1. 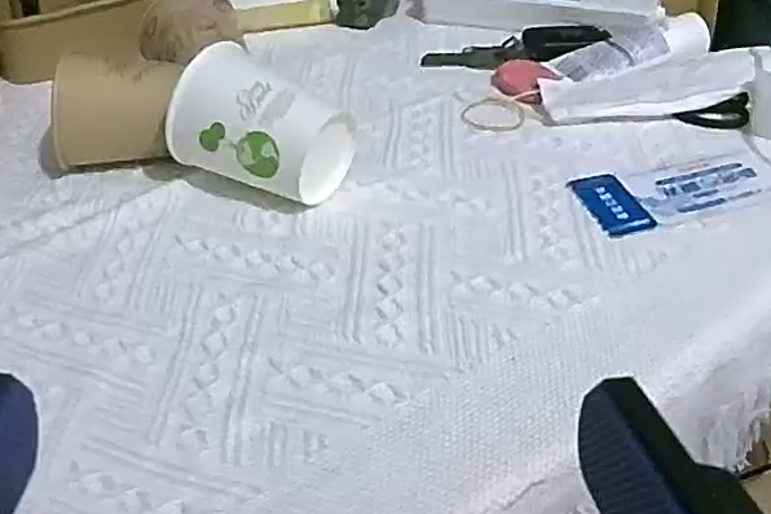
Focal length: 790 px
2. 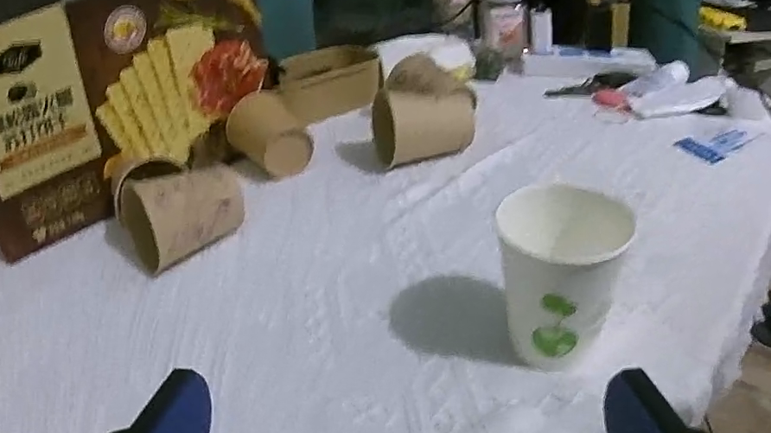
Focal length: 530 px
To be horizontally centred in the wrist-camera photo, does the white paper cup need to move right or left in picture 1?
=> right
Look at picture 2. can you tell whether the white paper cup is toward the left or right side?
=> right
